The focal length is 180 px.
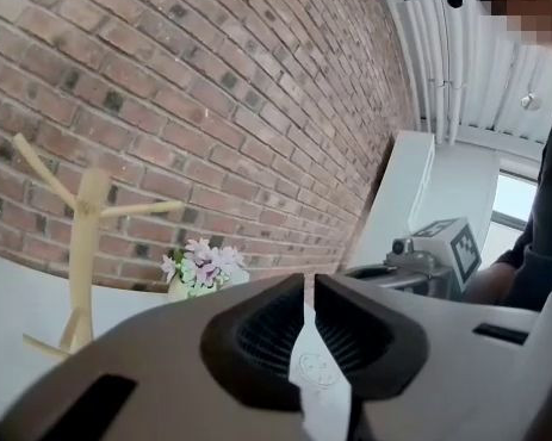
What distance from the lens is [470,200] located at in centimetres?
144.2

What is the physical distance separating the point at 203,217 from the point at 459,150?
294.1 centimetres

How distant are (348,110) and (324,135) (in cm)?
21.5

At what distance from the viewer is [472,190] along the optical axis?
142.3 cm

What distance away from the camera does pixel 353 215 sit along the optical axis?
1122 mm

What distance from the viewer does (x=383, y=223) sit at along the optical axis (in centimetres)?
105.8

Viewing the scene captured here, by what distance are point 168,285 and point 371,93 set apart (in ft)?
4.085

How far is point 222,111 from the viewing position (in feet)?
1.319

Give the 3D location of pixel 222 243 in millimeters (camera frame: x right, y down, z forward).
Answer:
(-167, 74, 569)

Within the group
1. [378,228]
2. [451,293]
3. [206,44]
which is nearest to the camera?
[451,293]

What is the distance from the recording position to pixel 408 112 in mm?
1243

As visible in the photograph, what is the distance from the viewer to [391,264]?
206 mm

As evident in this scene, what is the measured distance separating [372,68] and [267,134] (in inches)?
31.34

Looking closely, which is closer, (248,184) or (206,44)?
(206,44)

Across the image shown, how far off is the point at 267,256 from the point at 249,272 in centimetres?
9.1

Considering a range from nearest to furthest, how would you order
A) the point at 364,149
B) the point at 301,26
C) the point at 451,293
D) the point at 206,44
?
the point at 451,293 < the point at 206,44 < the point at 301,26 < the point at 364,149

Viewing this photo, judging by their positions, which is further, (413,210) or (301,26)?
(413,210)

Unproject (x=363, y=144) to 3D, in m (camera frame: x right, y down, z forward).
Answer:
(0.489, -0.425, 0.881)

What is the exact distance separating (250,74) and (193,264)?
19.83 inches

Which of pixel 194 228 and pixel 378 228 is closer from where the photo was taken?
pixel 194 228

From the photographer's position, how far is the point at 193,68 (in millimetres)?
313

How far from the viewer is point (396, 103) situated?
99.8 centimetres

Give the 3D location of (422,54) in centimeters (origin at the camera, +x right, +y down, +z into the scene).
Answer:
(109.4, -126.1, 73.0)
